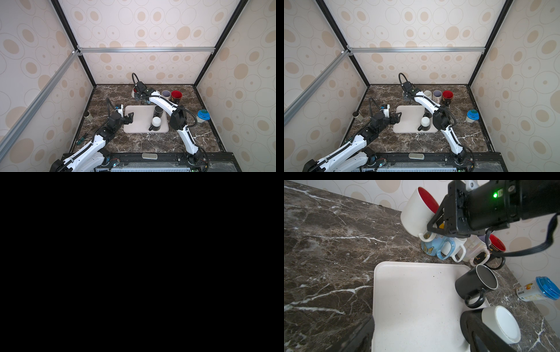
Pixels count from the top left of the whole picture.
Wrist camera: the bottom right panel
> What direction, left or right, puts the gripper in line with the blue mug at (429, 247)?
right
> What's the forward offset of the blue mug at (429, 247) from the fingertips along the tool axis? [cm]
28.2 centimeters
